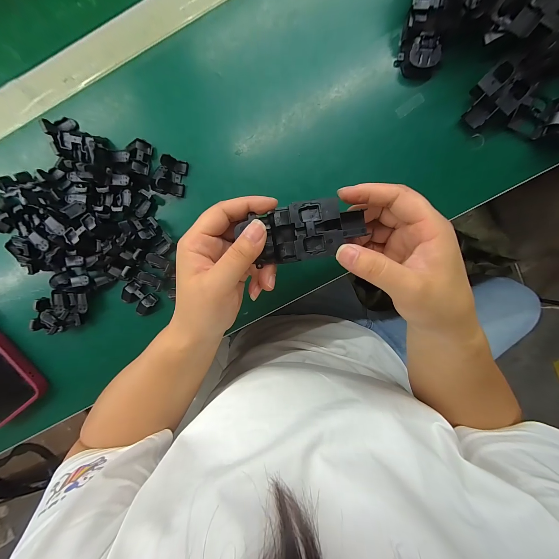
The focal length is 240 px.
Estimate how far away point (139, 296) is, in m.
0.267
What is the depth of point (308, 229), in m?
0.180
